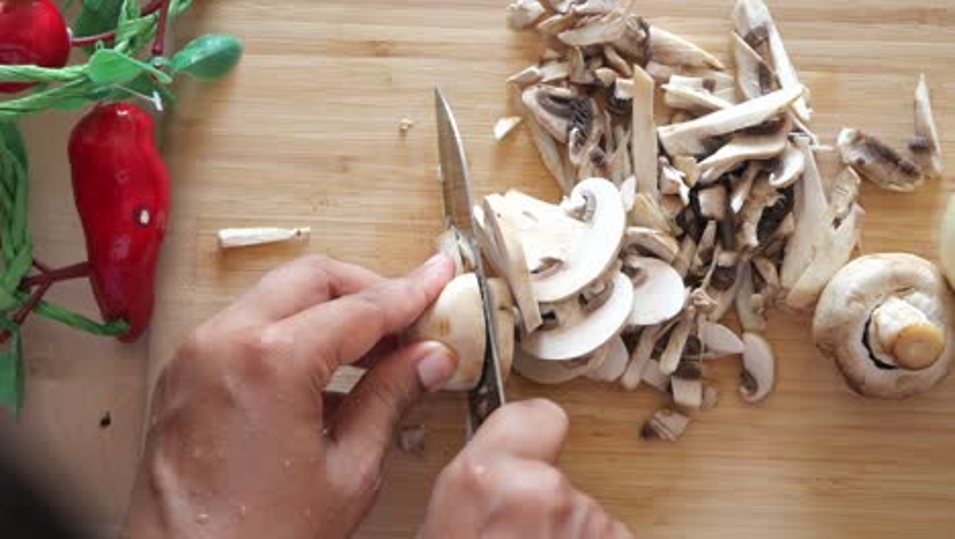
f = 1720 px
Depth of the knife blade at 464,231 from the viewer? 57.5 cm
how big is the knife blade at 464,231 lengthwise 11.1 cm
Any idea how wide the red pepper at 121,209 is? 3.0 cm
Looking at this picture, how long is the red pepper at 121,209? 8.2 cm
